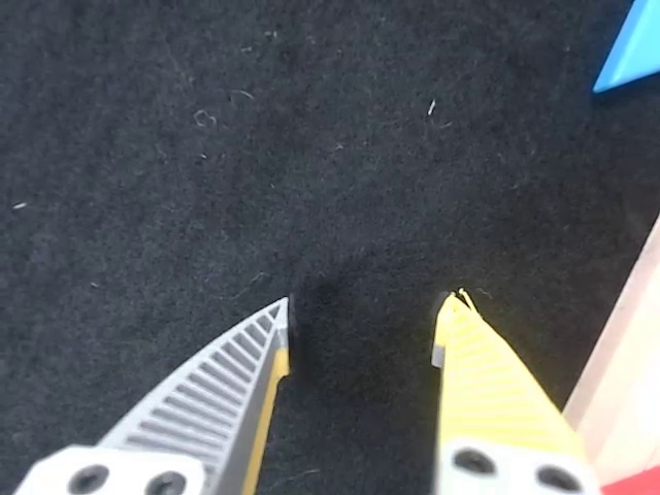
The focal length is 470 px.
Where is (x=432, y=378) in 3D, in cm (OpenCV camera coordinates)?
(3.2, 3.9, 13.3)

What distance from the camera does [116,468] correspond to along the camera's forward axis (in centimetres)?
6.8

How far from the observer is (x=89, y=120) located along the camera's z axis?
4.98 inches

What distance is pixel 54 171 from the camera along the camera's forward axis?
0.418 feet

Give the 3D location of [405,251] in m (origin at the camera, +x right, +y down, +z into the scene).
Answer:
(0.024, 0.003, 0.130)

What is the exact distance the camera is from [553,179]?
0.130 m

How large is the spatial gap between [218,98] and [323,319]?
6.7 centimetres

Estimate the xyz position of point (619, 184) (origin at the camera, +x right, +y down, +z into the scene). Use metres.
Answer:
(0.083, -0.016, 0.130)

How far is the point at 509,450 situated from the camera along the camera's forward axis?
0.238ft

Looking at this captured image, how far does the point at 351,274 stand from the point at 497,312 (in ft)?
0.139

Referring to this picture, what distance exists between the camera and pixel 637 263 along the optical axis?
0.430 feet

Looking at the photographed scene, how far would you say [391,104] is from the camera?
128 millimetres

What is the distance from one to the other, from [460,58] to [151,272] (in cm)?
10.2

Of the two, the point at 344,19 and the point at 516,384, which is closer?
the point at 516,384

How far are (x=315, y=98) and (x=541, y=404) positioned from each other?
9.0 centimetres

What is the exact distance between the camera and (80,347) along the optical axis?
5.14 inches

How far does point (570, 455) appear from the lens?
0.073 meters

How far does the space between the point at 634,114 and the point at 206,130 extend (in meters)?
0.117

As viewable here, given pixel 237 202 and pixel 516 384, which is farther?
pixel 237 202

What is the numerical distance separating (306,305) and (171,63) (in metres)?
0.075

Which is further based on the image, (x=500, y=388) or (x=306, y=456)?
(x=306, y=456)
